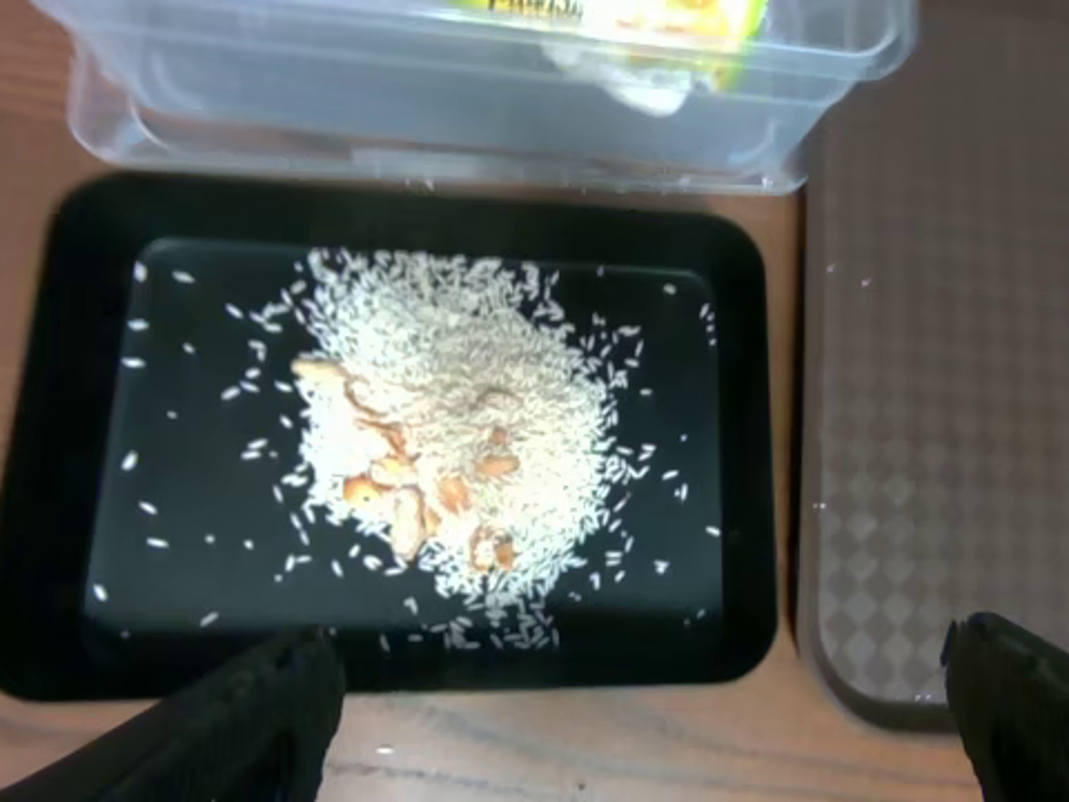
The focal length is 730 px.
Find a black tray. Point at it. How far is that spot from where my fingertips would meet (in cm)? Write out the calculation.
Where the fingertips would meet: at (628, 658), depth ≈ 9.5 cm
Black tray: at (678, 627), depth ≈ 30.2 cm
Forward = object depth - fingertip depth = 30.2 - 9.5 = 20.7 cm
Right of the fingertips ≈ 1.8 cm
Down from the fingertips ≈ 6.0 cm
Total distance = √(forward² + right² + down²) = √(20.7² + 1.8² + 6.0²) = 21.6 cm
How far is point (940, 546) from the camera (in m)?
0.328
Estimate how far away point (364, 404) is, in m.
0.295
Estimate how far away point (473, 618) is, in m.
0.289
